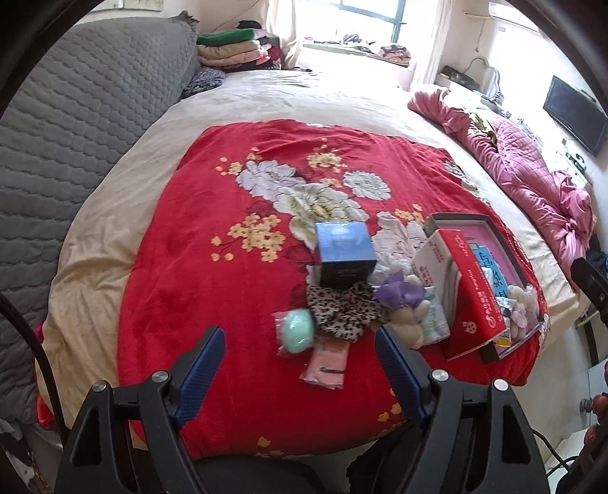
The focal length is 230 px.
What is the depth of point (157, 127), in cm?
60.9
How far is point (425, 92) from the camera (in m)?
0.822
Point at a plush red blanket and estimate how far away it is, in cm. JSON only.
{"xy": [190, 274], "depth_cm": 30.6}
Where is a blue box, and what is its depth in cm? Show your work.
Position in the image: (344, 249)
Edges: (344, 223), (349, 287)
Apparent size = sqrt((349 - 344)^2 + (287 - 223)^2) = 64 px
Real size: about 9.0 cm
Depth = focal length * real size / apparent size = 230 * 9.0 / 64 = 32.3 cm
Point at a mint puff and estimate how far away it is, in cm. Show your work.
Position in the image: (298, 330)
Edges: (295, 354), (298, 309)
Apparent size = sqrt((298 - 295)^2 + (354 - 309)^2) = 45 px
Real size: about 5.3 cm
Depth = focal length * real size / apparent size = 230 * 5.3 / 45 = 27.1 cm
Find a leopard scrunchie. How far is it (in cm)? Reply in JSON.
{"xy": [344, 312], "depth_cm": 29.1}
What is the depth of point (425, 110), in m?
0.884
